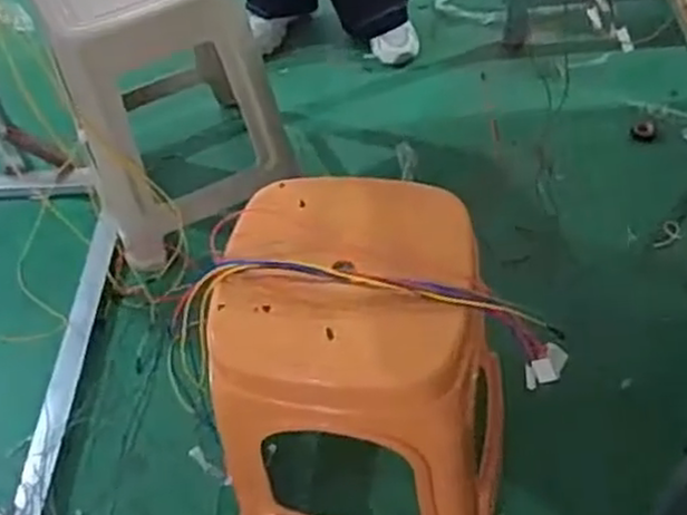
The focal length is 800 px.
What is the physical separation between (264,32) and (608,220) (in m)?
0.85

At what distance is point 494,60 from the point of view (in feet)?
5.40

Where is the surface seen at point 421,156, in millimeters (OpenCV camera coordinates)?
(146, -190, 1504)

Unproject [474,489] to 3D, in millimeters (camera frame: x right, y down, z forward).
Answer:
(161, 286, 982)

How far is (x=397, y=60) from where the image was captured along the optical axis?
167.2 cm

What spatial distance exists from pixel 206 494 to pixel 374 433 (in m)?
0.42

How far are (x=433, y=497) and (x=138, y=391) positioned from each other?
0.56 m

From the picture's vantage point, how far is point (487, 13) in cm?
173.1

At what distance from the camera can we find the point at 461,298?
0.80m

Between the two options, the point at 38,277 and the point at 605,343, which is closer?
the point at 605,343

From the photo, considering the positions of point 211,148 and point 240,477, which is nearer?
point 240,477

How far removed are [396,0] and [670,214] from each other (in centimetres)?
72.3

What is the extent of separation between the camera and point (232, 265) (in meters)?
0.84

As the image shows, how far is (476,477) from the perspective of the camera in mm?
1000

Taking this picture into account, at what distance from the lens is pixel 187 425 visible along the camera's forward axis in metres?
1.20

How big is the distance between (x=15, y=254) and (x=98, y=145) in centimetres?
34.3

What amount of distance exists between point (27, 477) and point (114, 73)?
60.2 centimetres

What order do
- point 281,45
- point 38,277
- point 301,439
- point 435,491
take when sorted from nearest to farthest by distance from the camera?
point 435,491, point 301,439, point 38,277, point 281,45

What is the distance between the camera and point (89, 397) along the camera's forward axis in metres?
1.25

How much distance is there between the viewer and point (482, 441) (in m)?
1.03

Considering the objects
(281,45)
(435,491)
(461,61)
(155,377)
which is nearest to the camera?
(435,491)

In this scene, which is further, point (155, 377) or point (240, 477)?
point (155, 377)

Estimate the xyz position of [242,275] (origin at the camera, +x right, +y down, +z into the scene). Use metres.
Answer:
(-0.105, 0.019, 0.832)
